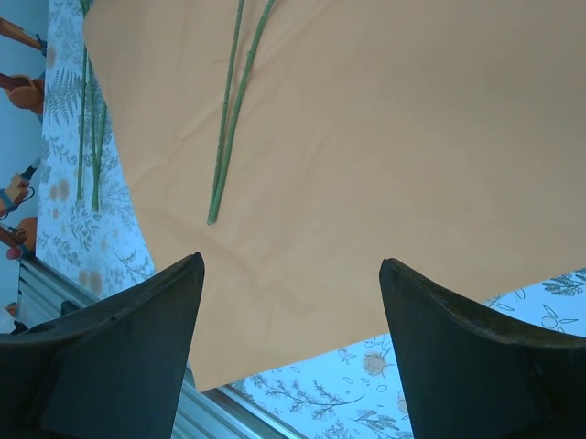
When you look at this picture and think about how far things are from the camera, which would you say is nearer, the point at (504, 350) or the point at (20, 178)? When the point at (504, 350) and the point at (20, 178) are compared by distance to the camera, the closer is the point at (504, 350).
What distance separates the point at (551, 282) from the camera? The picture puts the point at (551, 282) at a depth of 23.0 centimeters.
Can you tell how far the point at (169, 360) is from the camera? In camera coordinates, the point at (169, 360) has a depth of 11.0 centimeters.
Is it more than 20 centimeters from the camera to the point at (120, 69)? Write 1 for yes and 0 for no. 1
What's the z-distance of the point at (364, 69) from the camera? The range from the camera to the point at (364, 69) is 29.9 centimeters.
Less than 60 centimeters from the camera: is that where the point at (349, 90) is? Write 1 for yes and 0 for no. 1
